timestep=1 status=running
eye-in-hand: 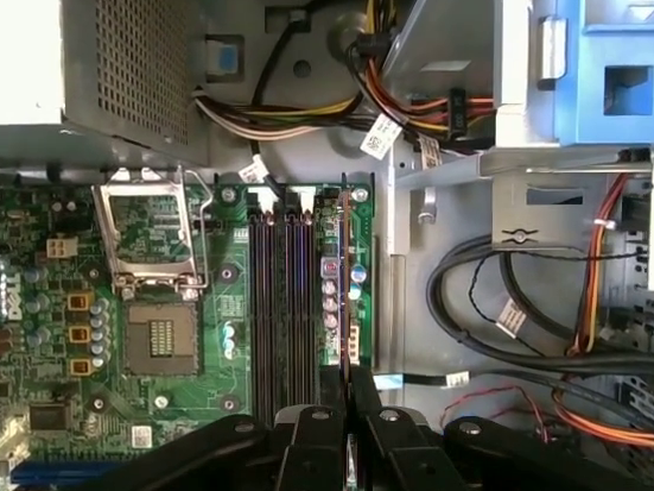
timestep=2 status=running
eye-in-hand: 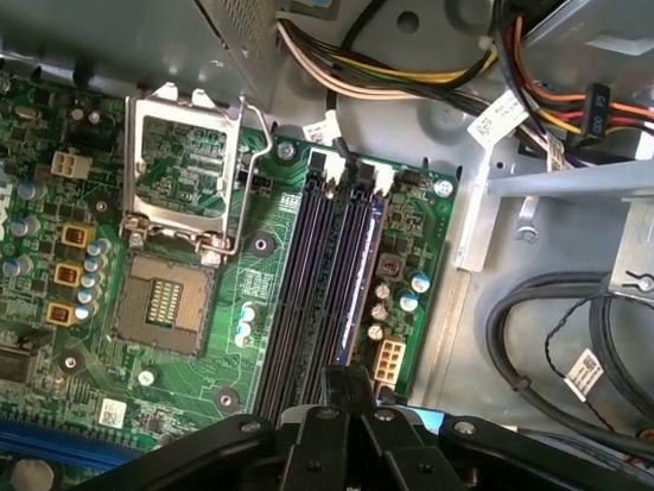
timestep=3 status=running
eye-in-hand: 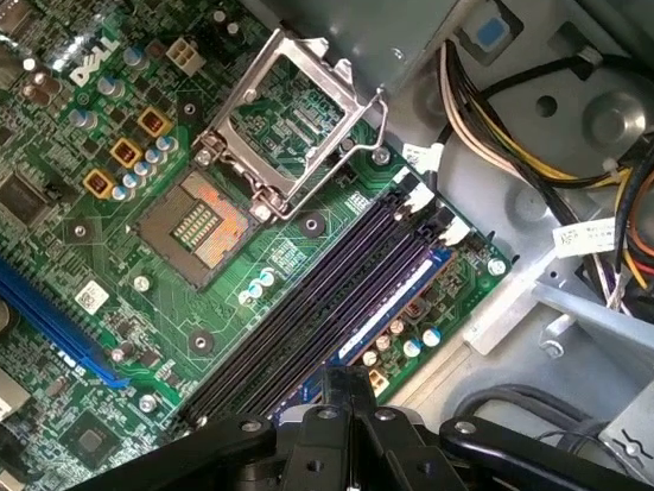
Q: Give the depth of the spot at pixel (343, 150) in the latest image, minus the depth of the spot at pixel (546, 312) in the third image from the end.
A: -0.067 m
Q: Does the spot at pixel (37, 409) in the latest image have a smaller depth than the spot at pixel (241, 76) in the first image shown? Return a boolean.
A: True
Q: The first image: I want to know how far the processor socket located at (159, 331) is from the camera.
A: 0.259 m
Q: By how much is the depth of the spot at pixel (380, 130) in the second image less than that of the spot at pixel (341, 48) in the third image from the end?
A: 0.040 m
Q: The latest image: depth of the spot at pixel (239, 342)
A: 0.213 m
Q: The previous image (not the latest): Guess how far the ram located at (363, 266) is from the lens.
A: 0.185 m
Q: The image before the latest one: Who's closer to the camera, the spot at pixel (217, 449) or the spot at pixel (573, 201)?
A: The spot at pixel (217, 449)
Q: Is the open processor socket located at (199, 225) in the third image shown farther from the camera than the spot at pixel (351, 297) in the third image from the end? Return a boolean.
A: False
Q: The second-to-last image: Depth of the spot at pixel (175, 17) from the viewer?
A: 0.105 m
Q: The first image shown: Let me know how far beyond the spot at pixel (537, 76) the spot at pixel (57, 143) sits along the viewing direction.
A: 0.037 m
